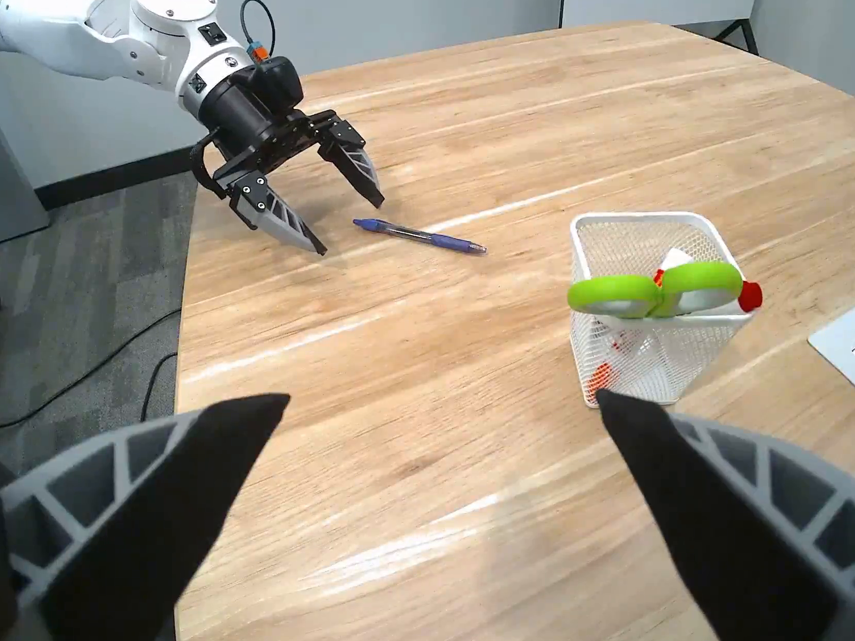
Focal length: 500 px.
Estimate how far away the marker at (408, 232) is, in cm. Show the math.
True size ~ 14.0 cm
Edges: (353, 220), (486, 250)
Size in the image = sqrt((486 - 353)**2 + (250 - 220)**2) = 136 px
Depth = focal length * true size / size in the image = 500 * 14.0 / 136 = 51.5 cm
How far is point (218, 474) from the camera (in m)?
0.088
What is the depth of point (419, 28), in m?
2.081
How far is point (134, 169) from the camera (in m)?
1.981
